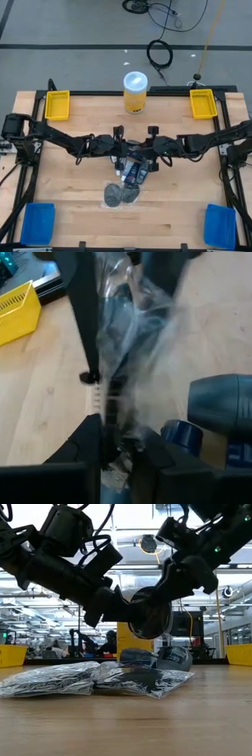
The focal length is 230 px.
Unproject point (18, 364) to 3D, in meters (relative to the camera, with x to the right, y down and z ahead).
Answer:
(-0.179, -0.023, 0.355)

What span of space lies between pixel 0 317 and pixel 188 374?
32.8 centimetres

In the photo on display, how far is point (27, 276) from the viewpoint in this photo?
3507 millimetres

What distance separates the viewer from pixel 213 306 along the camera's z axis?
0.287 m

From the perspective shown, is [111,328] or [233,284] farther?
[233,284]

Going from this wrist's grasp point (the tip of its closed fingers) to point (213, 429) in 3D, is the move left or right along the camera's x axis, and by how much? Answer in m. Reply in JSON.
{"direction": "right", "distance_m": 0.066}

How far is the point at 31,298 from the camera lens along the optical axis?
0.416 meters

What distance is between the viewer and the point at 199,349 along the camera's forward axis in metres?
0.251

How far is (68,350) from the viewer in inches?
13.02

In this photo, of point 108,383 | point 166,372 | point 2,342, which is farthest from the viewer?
point 2,342

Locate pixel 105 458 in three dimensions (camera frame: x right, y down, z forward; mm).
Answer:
(-8, 30, 84)

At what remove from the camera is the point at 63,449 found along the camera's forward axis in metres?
0.067

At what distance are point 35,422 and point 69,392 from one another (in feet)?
0.178

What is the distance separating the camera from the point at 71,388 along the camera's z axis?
0.908 ft

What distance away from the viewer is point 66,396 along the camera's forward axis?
0.270 m

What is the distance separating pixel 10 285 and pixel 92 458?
430.0cm

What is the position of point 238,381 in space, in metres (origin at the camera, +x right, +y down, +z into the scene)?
(0.072, 0.002, 0.161)

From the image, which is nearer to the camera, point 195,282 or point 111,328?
point 111,328

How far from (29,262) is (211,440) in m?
4.852

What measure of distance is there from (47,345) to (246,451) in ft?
1.018

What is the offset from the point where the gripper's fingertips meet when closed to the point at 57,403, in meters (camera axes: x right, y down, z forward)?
(-0.075, 0.011, 0.157)

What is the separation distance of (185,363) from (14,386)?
240mm

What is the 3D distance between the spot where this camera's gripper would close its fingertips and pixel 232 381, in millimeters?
95

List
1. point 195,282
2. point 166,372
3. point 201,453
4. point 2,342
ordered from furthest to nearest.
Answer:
point 2,342, point 195,282, point 166,372, point 201,453

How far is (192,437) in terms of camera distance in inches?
6.65

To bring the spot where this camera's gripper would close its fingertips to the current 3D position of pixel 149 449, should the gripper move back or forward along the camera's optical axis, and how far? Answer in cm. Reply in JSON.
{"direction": "back", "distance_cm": 3.8}

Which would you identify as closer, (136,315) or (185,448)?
(136,315)
